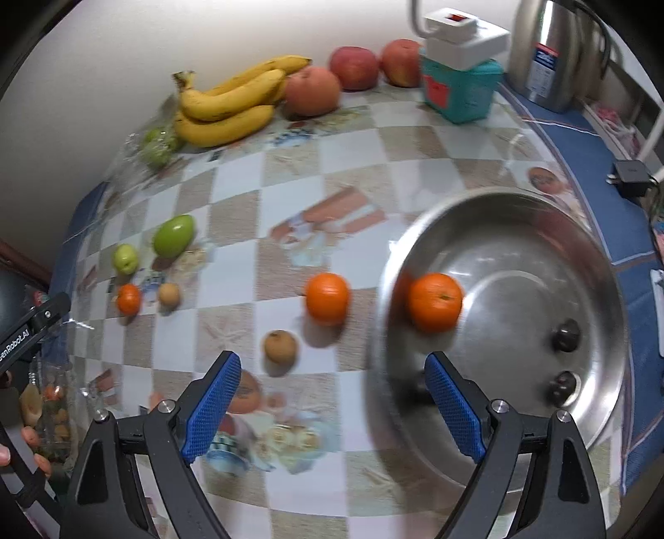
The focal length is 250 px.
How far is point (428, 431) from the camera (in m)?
0.140
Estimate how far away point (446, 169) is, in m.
0.209
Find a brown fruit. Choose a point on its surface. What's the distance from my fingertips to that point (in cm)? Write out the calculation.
Where the fingertips would meet: pixel (332, 354), depth: about 12.9 cm
Brown fruit: pixel (281, 346), depth: about 17.0 cm
Forward = object depth - fingertip depth = 17.0 - 12.9 = 4.1 cm
Right of the fingertips: about -3.5 cm
Down from the fingertips: about 0.6 cm
Straight-line distance = sqrt(forward^2 + right^2 + down^2) = sqrt(4.1^2 + (-3.5)^2 + 0.6^2) = 5.4 cm
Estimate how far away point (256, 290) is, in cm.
21.2
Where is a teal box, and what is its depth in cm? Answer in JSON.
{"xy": [456, 91], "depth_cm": 18.7}
